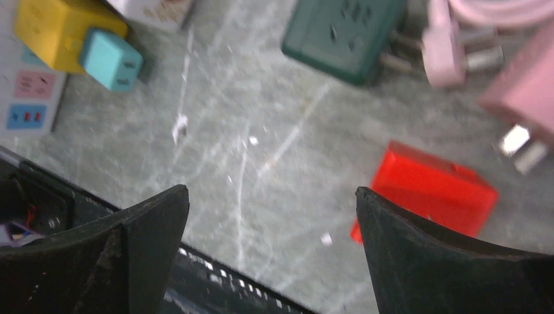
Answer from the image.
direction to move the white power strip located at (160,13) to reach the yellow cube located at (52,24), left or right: left
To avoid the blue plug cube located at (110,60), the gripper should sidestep right.
